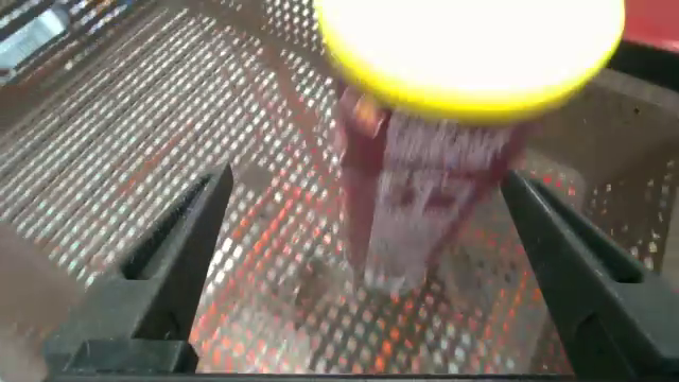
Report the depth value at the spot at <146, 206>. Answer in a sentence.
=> From the viewpoint of this photo, the spot at <146, 206> is 0.28 meters away.
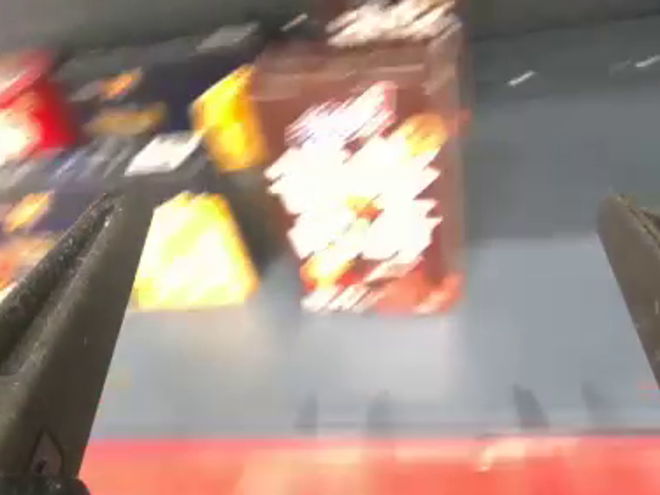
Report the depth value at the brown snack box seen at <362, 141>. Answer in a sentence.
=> From the viewpoint of this photo, the brown snack box seen at <362, 141> is 0.25 meters away.
